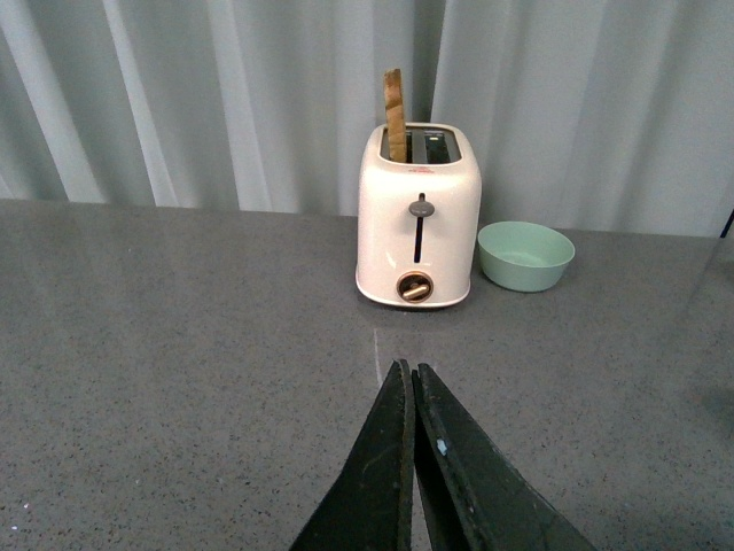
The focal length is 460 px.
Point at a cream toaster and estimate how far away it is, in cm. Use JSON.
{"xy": [419, 203], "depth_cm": 43.4}
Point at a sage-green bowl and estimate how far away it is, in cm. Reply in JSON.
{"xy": [518, 251], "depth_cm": 64.3}
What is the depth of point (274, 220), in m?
0.748
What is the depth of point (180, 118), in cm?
70.1
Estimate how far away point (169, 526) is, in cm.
31.4
